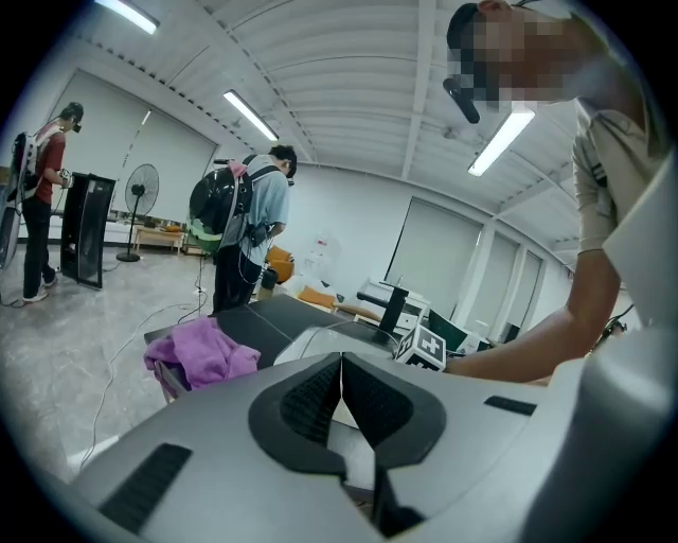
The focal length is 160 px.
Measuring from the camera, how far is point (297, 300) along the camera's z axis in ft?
1.949

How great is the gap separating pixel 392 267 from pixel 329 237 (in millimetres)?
1315

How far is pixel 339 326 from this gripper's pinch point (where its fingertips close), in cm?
41.9

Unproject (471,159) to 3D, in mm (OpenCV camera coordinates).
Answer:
(1887, -1630, 1600)

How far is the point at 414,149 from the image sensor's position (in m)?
1.961

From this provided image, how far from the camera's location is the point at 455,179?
2.208m

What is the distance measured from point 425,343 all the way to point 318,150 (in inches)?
148.51

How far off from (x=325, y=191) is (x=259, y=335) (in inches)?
132.46

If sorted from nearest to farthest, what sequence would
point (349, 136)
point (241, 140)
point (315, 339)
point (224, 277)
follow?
point (315, 339) → point (224, 277) → point (349, 136) → point (241, 140)

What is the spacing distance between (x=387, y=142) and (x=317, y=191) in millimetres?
1683

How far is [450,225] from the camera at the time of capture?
2.696m

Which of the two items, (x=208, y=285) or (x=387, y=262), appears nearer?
(x=208, y=285)

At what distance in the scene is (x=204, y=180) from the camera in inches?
21.97

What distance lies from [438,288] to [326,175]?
3246 mm

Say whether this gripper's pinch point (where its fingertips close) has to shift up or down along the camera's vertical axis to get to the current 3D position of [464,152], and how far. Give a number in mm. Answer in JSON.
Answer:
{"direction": "up", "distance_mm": 1735}

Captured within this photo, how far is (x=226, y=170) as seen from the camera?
594 millimetres

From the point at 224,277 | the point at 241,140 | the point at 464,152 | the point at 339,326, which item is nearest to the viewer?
the point at 339,326

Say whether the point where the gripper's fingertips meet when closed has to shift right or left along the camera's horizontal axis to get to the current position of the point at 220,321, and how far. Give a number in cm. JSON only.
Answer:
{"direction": "left", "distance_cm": 27.1}

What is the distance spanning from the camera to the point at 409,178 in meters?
2.573

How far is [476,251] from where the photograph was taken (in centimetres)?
257.5

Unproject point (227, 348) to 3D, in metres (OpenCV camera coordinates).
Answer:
(-0.172, 0.114, 0.202)

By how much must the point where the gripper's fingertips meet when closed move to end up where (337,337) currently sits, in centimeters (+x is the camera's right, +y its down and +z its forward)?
(-1.4, 13.1, 33.0)

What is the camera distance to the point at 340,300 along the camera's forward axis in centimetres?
301.3

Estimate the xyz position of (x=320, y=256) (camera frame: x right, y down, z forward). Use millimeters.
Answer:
(-354, -323, 2916)

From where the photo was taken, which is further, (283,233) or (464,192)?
(283,233)

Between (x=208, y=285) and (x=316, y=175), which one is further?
(x=316, y=175)

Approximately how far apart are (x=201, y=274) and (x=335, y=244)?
2403mm
